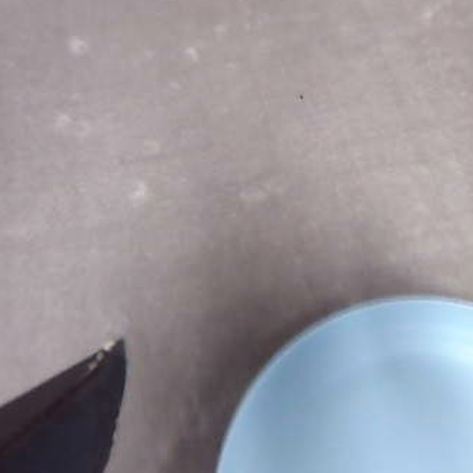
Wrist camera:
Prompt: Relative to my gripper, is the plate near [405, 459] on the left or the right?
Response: right

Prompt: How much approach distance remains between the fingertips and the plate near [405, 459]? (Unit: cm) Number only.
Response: 14.3

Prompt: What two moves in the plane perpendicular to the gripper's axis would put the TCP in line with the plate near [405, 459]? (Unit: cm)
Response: 4.4 to the right, 14.4 down

